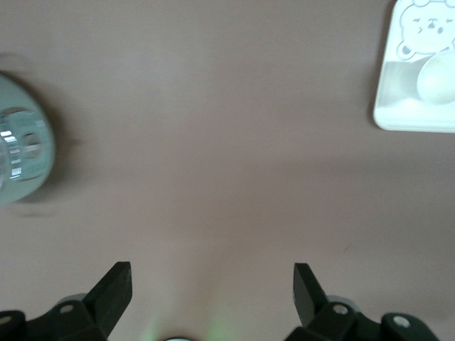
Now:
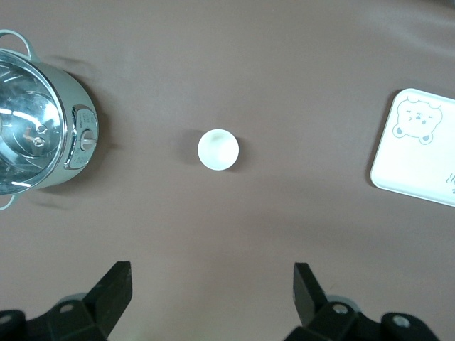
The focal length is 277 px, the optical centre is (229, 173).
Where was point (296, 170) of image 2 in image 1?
[280, 128]
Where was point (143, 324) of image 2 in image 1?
[157, 311]
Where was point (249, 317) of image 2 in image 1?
[260, 291]
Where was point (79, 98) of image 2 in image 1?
[9, 99]
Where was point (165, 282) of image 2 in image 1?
[166, 270]
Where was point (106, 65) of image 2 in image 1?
[35, 52]
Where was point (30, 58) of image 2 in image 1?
out of view
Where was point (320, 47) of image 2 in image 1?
out of view
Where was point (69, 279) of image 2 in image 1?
[74, 281]
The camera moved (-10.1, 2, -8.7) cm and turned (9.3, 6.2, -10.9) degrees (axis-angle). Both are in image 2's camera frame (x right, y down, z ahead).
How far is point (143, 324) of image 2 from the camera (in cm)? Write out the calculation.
Same point in image 1: (157, 311)
Lens distortion: small
Without the rotation = (157, 311) rotated by (-9.3, -6.2, 10.9) degrees = (81, 358)
Disparity in x = 81 - 143 = -62 px
Pixels from centre = 81 - 229 = -148 px
Depth = (focal length * move right - pixels from centre * move ahead) / disparity = (277 * (-10.1) - (-148) * (-8.7)) / (-62) = (-2797.7 - 1287.6) / (-62) = -4085.3 / (-62) = 65.9 cm
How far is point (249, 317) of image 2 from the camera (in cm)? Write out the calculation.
Same point in image 1: (260, 291)
Lens distortion: small
Without the rotation = (260, 291) rotated by (-9.3, -6.2, 10.9) degrees = (202, 349)
Disparity in x = 202 - 249 = -47 px
Pixels from centre = 202 - 229 = -27 px
Depth = (focal length * move right - pixels from centre * move ahead) / disparity = (277 * (-10.1) - (-27) * (-8.7)) / (-47) = (-2797.7 - 234.9) / (-47) = -3032.6 / (-47) = 64.5 cm
